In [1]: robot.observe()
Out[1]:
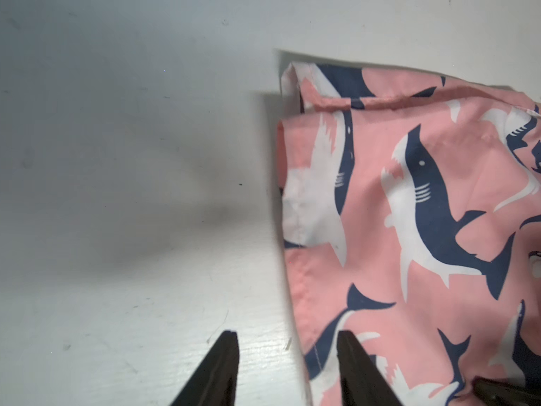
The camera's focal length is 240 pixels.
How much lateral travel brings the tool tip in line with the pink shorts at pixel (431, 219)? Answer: right by 10.8 centimeters
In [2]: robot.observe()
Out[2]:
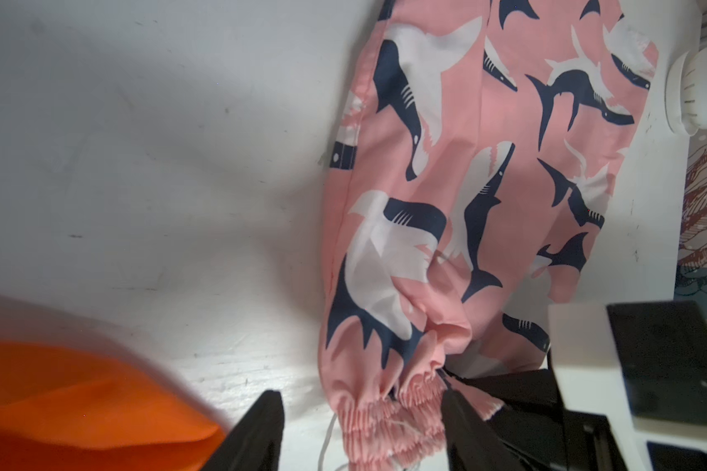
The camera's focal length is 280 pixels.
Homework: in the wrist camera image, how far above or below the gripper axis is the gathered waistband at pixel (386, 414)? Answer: down by 4.9 centimeters
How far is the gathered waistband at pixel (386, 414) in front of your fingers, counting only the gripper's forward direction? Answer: around 2.8 centimeters
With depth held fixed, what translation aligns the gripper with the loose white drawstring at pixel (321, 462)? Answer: left by 2.7 centimeters and down by 9.7 centimeters
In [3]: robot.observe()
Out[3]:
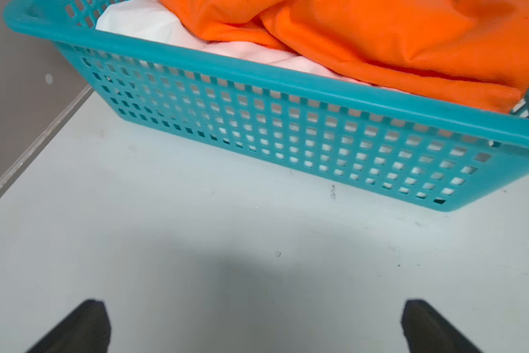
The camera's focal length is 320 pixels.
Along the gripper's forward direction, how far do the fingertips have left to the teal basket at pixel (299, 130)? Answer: around 11.2 centimeters
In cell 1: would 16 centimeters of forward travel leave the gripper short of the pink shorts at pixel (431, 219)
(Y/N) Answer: N
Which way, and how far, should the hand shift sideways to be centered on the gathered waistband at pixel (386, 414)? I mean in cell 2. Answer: right by 1.0 centimeters
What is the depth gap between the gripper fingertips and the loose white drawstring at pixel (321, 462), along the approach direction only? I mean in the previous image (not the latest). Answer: around 3.2 centimeters
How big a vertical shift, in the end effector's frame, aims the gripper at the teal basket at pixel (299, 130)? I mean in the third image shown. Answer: up by 0.2 centimeters
